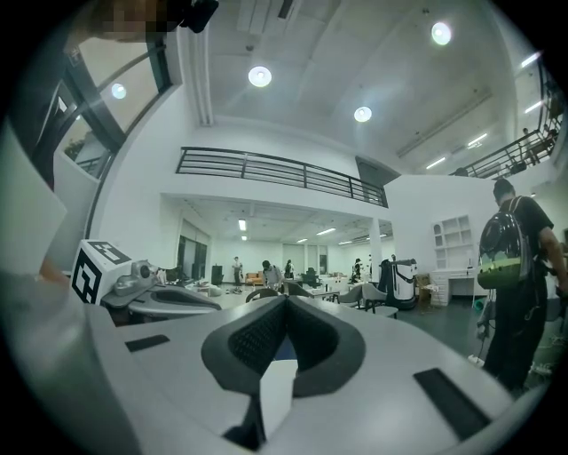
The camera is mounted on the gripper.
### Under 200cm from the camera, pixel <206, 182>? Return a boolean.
false

